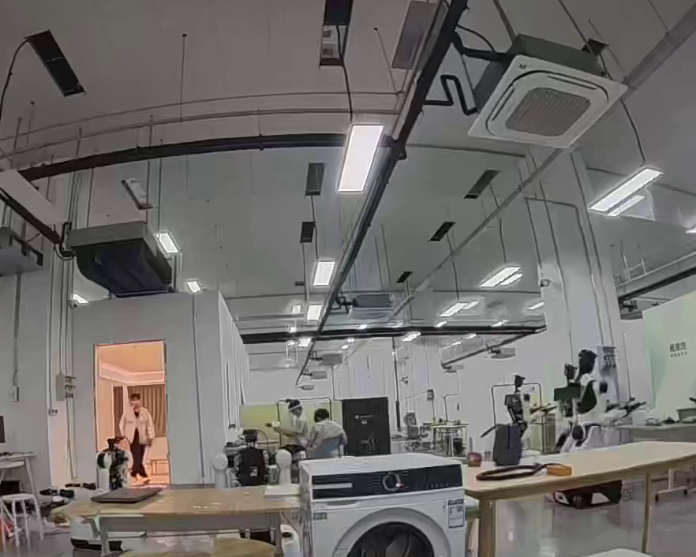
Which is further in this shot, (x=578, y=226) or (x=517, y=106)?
(x=578, y=226)

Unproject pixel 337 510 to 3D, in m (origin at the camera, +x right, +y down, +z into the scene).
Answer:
(-0.019, 0.802, 1.422)

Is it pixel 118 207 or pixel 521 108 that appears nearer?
pixel 521 108

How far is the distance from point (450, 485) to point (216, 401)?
524.3cm

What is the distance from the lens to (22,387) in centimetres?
492.0

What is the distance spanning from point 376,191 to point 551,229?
11.391ft

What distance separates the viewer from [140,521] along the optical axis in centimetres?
132.3

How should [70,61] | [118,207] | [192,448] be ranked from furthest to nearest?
[118,207], [192,448], [70,61]

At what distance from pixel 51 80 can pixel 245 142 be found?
281.5cm

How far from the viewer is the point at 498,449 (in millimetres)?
2158

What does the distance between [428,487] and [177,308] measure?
5734mm

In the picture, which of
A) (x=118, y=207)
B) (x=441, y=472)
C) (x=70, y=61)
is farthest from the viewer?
(x=118, y=207)

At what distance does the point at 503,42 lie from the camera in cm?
508.6

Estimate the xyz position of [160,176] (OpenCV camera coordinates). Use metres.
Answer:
(-3.091, -1.886, 7.258)

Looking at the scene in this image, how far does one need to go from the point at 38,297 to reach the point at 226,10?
14.946 feet

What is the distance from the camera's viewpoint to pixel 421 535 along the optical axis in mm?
1475

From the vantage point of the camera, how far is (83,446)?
5371 millimetres

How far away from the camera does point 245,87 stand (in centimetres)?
564.4

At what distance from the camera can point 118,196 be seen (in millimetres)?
7425

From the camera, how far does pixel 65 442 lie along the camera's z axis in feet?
16.900

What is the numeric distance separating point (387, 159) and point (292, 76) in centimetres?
195.5

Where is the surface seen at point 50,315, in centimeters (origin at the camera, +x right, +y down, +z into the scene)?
(-413.5, 32.4, 538.3)

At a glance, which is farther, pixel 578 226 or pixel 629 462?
pixel 578 226
